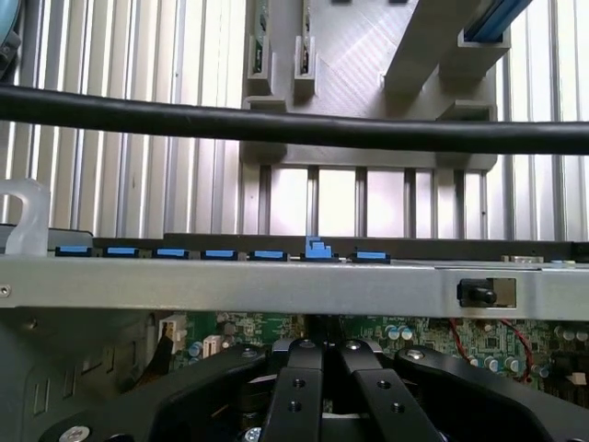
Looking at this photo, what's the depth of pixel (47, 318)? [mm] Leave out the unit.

152

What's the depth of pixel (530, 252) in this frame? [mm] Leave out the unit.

269

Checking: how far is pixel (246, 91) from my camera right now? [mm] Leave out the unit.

300

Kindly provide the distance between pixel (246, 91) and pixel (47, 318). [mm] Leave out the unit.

221

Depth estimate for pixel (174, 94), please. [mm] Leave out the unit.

302

